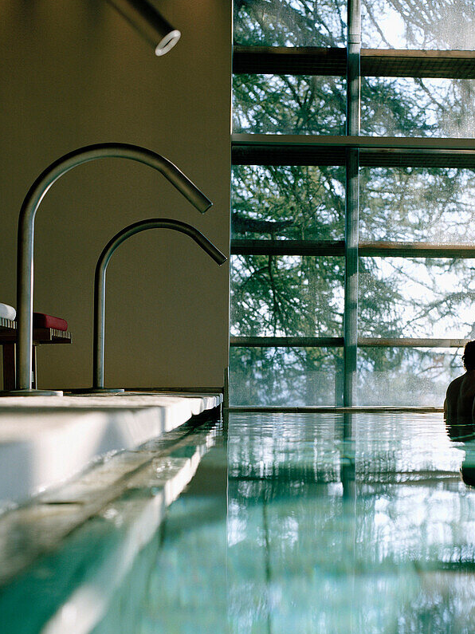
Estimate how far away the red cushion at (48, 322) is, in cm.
432.0
